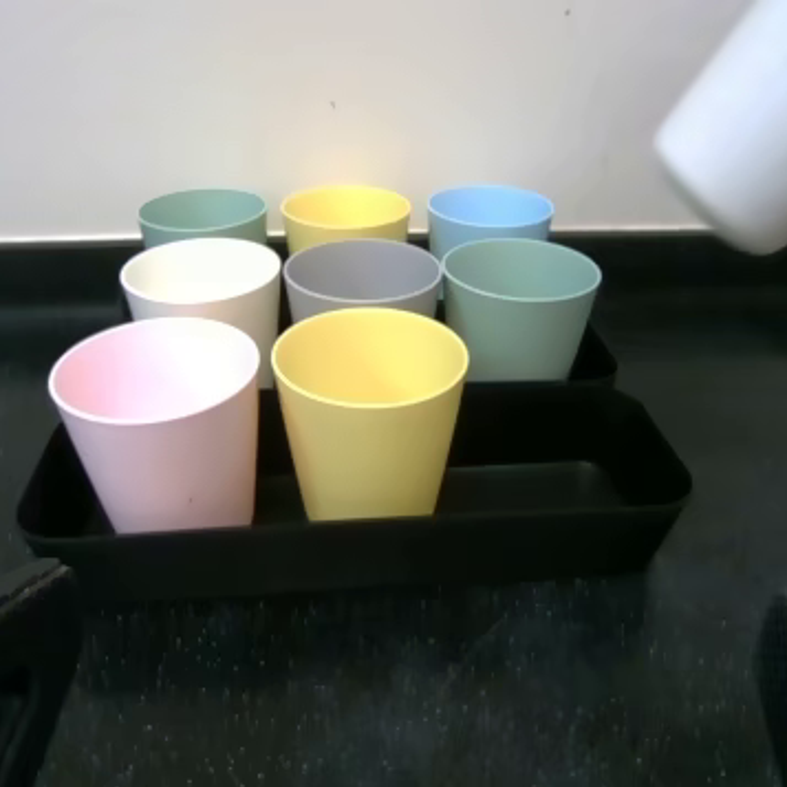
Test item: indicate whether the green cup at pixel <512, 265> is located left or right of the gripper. Right.
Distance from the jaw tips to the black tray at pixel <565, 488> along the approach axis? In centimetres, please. 22.7 cm.
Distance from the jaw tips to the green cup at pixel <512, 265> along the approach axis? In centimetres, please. 31.9 cm.
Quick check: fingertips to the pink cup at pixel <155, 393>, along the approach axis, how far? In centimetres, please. 19.3 cm.
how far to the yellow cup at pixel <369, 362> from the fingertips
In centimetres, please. 22.1 cm.
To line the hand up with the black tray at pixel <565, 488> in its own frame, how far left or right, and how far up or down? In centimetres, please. 7.5 cm to the right, 12.0 cm down.
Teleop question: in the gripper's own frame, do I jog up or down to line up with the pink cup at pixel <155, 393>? Down.
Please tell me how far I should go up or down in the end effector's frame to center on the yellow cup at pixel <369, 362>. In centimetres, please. 5.1 cm down.
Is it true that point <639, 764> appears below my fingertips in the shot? Yes.
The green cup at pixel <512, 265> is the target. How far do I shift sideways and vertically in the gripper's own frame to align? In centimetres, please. 5.2 cm to the right, 3.7 cm down.
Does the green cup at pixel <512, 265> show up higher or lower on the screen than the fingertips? Higher.
